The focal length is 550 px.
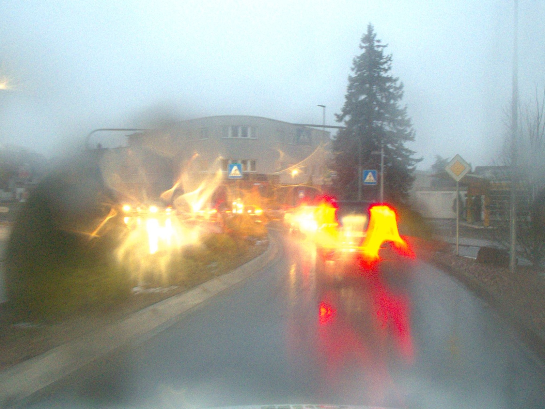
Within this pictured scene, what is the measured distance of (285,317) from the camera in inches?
304

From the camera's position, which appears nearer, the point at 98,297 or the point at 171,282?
the point at 98,297

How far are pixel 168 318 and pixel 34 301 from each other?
162 cm

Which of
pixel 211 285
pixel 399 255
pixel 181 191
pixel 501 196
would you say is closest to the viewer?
pixel 211 285

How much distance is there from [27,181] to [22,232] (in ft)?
1.94

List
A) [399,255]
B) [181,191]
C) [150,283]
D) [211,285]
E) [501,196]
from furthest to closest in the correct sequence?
[181,191]
[501,196]
[399,255]
[211,285]
[150,283]

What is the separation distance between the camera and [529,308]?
7.82 metres

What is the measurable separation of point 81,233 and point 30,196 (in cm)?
89

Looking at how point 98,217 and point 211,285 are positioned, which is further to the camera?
point 211,285

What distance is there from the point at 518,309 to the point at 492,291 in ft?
5.70

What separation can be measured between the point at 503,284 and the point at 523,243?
17.2 feet

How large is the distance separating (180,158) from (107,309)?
60472mm

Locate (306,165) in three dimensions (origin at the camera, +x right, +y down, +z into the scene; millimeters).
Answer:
(4405, -4750, 70929)

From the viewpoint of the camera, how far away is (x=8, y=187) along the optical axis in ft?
212

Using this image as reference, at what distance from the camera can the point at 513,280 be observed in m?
10.6

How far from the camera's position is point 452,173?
53.9ft

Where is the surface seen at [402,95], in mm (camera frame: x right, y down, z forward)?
(9955, -7945, 42106)

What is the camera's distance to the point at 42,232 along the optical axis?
6531 millimetres

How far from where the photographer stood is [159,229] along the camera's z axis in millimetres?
48032

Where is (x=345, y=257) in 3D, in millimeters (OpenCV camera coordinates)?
(1648, 1125, 12349)

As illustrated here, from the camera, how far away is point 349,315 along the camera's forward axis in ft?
40.8

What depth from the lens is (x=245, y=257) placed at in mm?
14100

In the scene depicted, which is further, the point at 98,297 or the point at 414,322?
the point at 414,322
